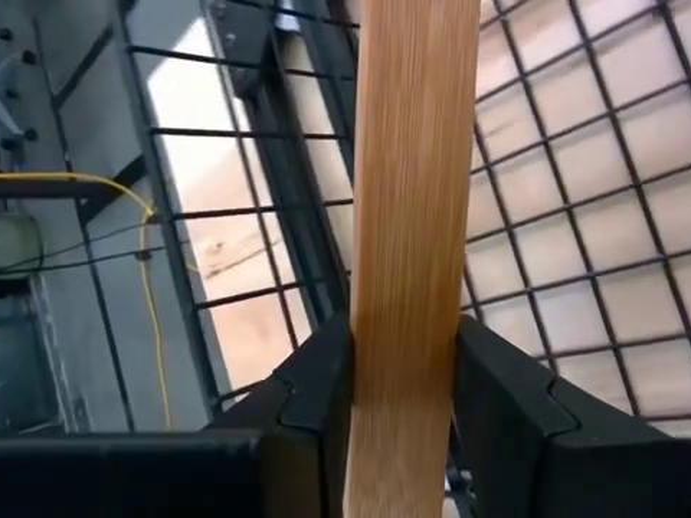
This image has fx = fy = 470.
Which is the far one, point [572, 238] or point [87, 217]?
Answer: point [87, 217]
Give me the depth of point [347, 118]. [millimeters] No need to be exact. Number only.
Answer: 227
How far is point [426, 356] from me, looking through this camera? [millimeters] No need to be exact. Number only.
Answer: 93
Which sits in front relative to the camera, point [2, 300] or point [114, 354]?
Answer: point [114, 354]
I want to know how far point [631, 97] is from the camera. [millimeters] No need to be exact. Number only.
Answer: 167
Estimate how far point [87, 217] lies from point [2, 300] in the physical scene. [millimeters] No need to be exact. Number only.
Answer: 1332
